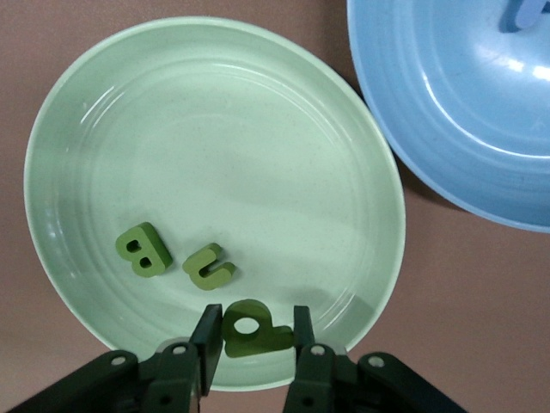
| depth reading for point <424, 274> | 7 inches. |
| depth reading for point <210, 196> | 7 inches. |
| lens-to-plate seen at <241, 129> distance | 7 inches. |
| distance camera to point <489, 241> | 7 inches. |
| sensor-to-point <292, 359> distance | 8 inches. |
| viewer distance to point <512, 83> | 6 inches. |
